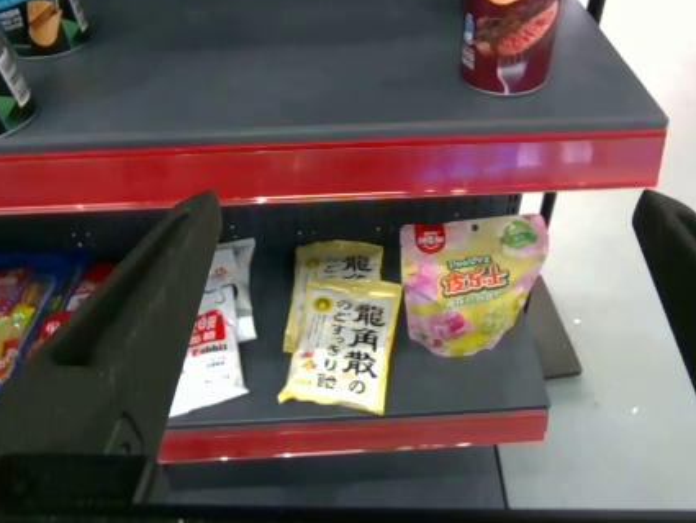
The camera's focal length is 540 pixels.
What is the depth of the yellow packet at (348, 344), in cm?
73.8
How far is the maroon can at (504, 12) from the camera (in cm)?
36.0
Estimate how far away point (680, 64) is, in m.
2.32
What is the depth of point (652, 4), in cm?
267.3
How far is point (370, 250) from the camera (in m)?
0.83
